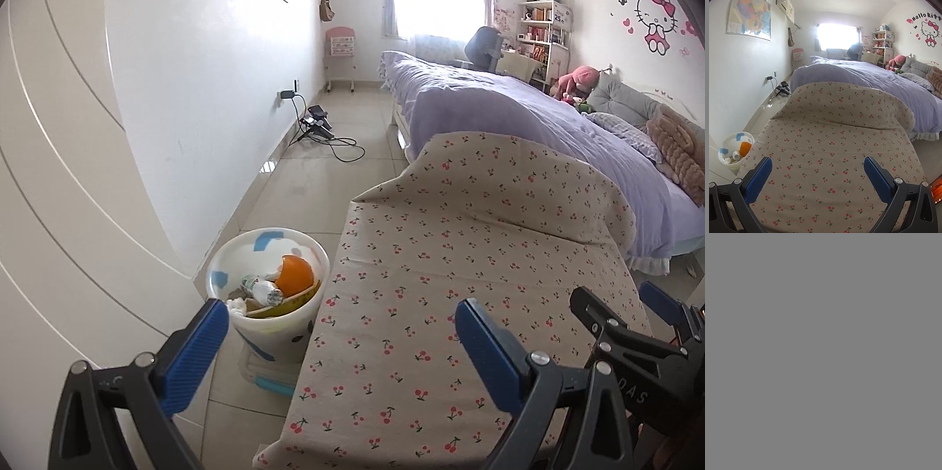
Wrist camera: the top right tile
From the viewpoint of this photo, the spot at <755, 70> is 36.7 inches away.
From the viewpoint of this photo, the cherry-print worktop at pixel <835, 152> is 12.3 inches away.
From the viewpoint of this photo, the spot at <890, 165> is 10.5 inches away.
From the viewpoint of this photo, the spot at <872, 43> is 106.2 inches away.
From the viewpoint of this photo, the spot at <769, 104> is 50.8 inches away.
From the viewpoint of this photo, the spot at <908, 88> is 19.5 inches away.
